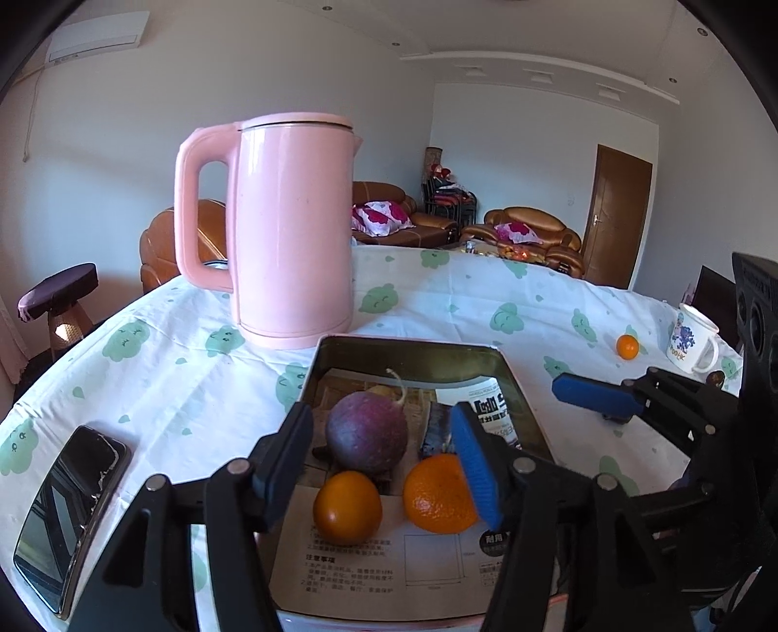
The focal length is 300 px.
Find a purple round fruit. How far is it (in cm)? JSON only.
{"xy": [366, 433], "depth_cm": 15.4}
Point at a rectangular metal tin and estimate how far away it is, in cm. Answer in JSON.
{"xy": [336, 348], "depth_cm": 24.1}
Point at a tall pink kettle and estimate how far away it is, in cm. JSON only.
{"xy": [287, 229], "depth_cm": 25.0}
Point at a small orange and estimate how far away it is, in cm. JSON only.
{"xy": [627, 346], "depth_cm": 31.6}
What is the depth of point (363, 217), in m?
2.553
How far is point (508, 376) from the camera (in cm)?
21.4
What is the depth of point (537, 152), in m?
3.223
